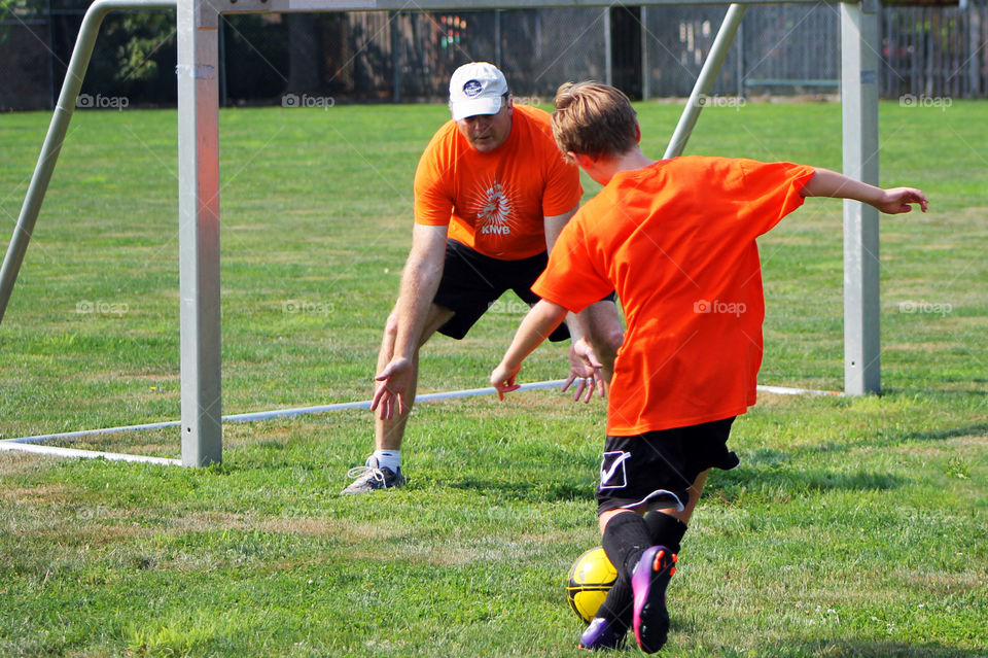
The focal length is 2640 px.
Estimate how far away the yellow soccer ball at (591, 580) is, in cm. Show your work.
Edges: (606, 555), (571, 609)
True size ≈ 19.9 cm
Size in pixels = √((606 − 571)² + (609 − 555)²) = 64 px
Distance = focal length × true size / size in pixels = 2640 × 19.9 / 64 = 820.9 cm
